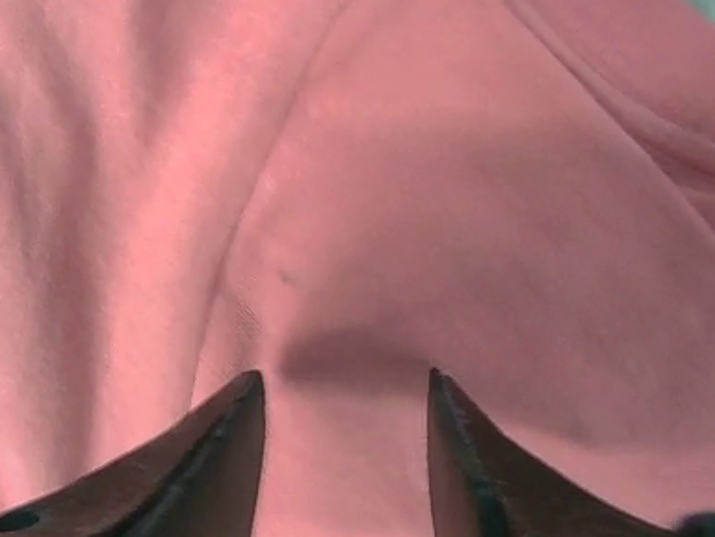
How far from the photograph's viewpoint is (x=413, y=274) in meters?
0.15

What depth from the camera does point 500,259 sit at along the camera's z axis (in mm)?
150

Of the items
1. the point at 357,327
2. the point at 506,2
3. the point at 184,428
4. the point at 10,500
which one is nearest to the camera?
the point at 184,428

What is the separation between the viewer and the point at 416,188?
0.485 feet

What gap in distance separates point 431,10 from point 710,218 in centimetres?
6.8

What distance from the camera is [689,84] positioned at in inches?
5.37

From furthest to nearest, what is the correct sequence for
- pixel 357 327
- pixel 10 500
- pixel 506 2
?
pixel 10 500 → pixel 357 327 → pixel 506 2

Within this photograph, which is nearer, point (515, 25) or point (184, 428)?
point (184, 428)

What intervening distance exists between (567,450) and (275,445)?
66 millimetres

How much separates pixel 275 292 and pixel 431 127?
48 millimetres

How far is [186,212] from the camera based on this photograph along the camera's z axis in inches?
6.11

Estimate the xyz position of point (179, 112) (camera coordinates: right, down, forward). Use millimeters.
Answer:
(-36, -31, 148)

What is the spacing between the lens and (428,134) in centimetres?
14.5

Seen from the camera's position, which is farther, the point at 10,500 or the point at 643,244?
the point at 10,500

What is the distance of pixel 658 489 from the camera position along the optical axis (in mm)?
154

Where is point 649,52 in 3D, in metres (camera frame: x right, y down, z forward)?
(0.054, -0.040, 0.135)

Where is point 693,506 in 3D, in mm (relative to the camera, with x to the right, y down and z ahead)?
(73, 51, 153)

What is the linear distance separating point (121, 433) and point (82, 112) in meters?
0.08

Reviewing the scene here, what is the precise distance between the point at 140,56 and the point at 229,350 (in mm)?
65

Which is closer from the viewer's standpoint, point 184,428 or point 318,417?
point 184,428

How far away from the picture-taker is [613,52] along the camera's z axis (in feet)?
0.45

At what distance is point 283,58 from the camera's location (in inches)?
5.62

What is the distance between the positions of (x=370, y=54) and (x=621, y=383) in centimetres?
8.4
